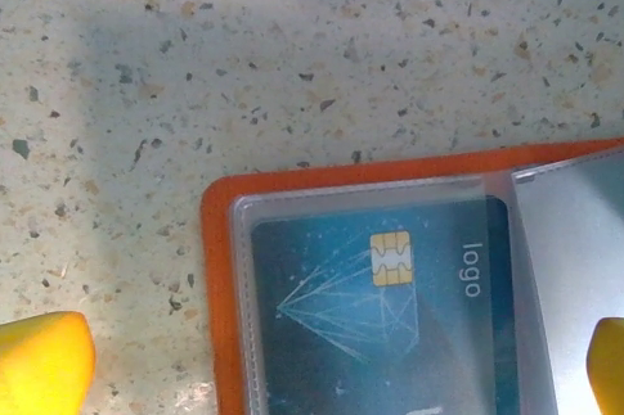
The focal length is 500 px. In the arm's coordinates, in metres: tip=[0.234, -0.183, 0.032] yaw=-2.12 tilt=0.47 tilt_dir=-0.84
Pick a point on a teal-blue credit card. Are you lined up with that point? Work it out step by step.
Teal-blue credit card: pixel (371, 291)
Spot straight below the gripper: (326, 310)
Error right in the image ≈ 0.010 m
Error up in the image ≈ 0.005 m
Image right, in the arm's axes = (cos(yaw), sin(yaw)) = (cos(-2.12), sin(-2.12)) = (-0.522, -0.853)
Image up, in the arm's axes = (-sin(yaw), cos(yaw)) = (0.853, -0.522)
Move = error right × image right + error up × image up = 0.010 × (-0.522, -0.853) + 0.005 × (0.853, -0.522) = (-0.001, -0.011) m
Goal = tip + move = (0.234, -0.183) + (-0.001, -0.011) = (0.233, -0.194) m
Length of the move = √((-0.001)² + (-0.011)²) = 0.011 m
Lined up (within 0.02 m)? 0.011 < 0.02, so yes
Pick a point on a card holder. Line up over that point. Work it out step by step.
Card holder: pixel (219, 278)
Spot straight below the gripper: (326, 310)
Error right in the image ≈ -0.024 m
Error up in the image ≈ 0.008 m
Image right, in the arm's axes = (cos(yaw), sin(yaw)) = (cos(-2.12), sin(-2.12)) = (-0.522, -0.853)
Image up, in the arm's axes = (-sin(yaw), cos(yaw)) = (0.853, -0.522)
Move = error right × image right + error up × image up = -0.024 × (-0.522, -0.853) + 0.008 × (0.853, -0.522) = (0.019, 0.016) m
Goal = tip + move = (0.234, -0.183) + (0.019, 0.016) = (0.253, -0.167) m
Length of the move = √(0.019² + 0.016²) = 0.025 m
Lined up already (within 0.02 m)? 0.025 ≥ 0.02, so no
